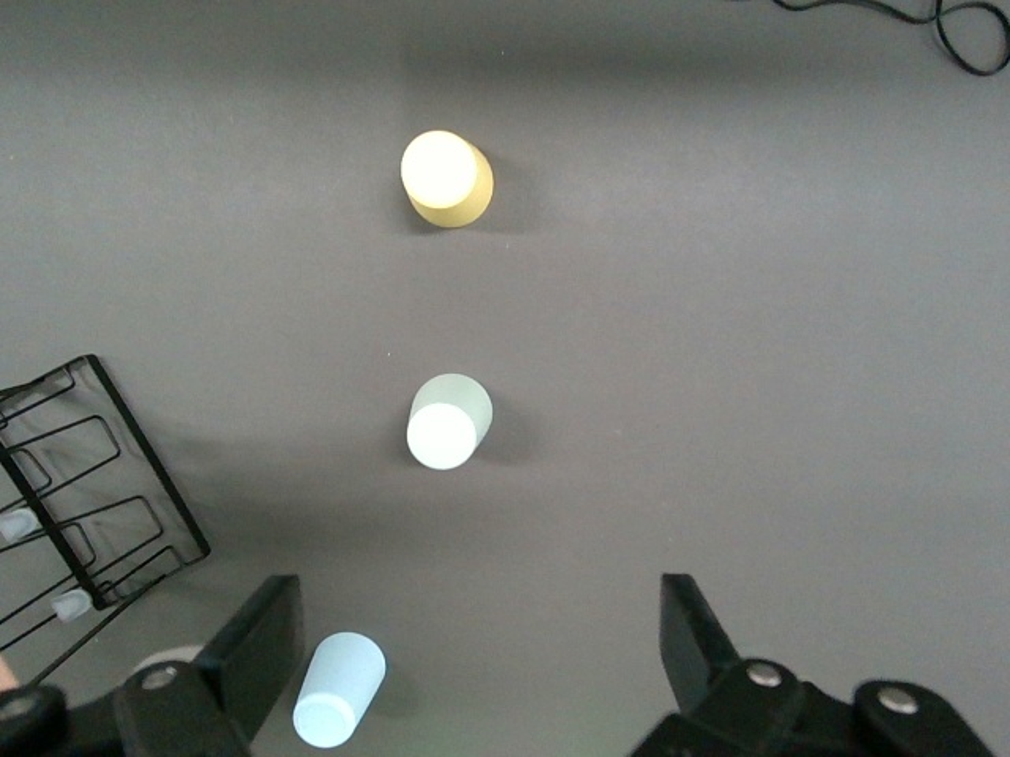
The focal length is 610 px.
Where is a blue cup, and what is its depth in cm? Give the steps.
Location: (338, 693)
Edges: (306, 675), (368, 706)
Span in the image = √((368 - 306)² + (706 - 675)²) = 69 px
Physical span ≈ 6.6 cm
Depth = focal length × physical span / span in the image = 610 × 6.6 / 69 = 58.3 cm
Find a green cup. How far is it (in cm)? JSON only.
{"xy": [445, 425], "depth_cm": 49.0}
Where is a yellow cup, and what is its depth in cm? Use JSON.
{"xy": [445, 178], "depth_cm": 45.0}
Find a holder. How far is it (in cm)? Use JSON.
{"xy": [79, 491], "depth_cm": 60.3}
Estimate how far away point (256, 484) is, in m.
0.599
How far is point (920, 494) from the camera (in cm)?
58.9
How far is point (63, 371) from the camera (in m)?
0.580
